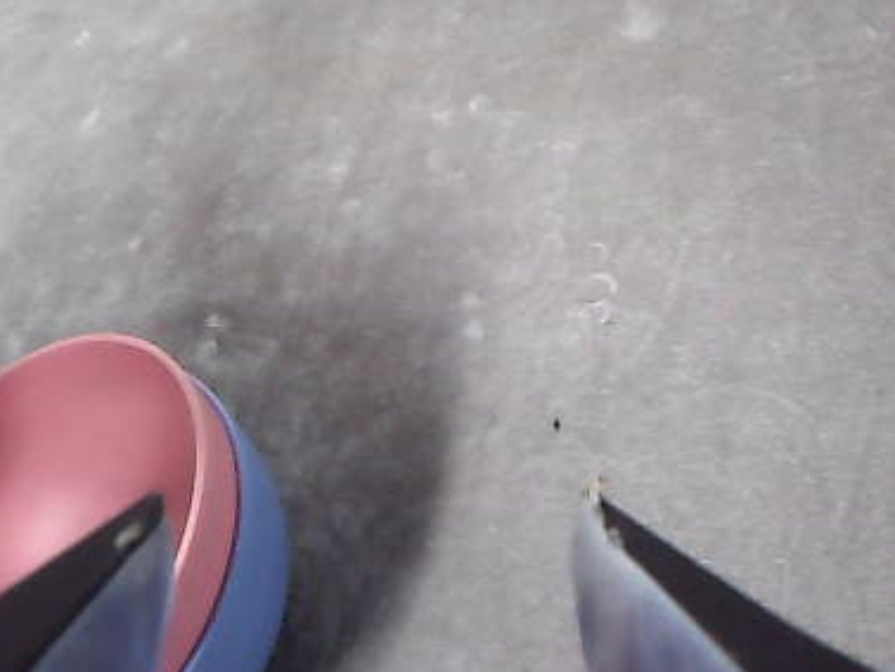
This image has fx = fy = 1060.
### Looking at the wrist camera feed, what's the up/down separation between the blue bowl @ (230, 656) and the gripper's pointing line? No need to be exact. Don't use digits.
down thirteen centimetres

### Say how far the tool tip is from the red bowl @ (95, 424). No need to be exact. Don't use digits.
twenty-eight centimetres

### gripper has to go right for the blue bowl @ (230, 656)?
no

